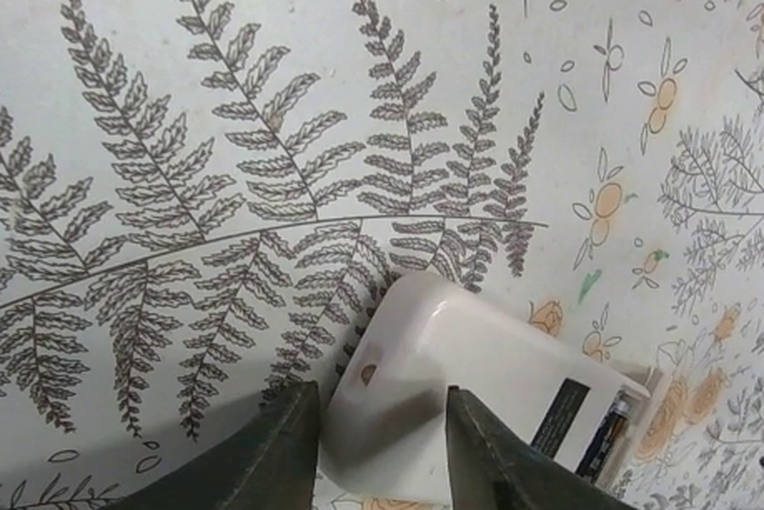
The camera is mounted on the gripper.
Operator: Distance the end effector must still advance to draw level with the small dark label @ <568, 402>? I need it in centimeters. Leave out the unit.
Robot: 2.2
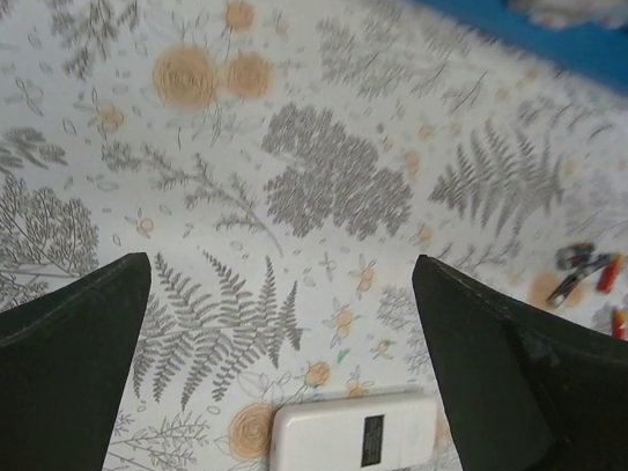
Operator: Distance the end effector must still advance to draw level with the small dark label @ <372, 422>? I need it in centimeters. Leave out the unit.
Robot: 1.0
